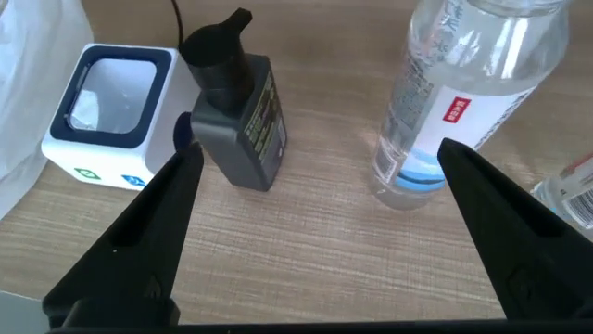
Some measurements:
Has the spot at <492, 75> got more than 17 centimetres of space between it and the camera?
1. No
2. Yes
1
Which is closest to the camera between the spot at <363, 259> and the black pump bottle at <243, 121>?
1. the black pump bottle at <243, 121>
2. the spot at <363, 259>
1
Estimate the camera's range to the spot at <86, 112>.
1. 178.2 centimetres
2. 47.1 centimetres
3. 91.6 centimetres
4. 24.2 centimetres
4
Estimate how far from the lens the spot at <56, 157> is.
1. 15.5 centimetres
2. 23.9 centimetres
2
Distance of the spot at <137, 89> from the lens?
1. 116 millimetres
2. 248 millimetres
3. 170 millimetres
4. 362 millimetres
2
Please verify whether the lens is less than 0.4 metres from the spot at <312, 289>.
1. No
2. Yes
2
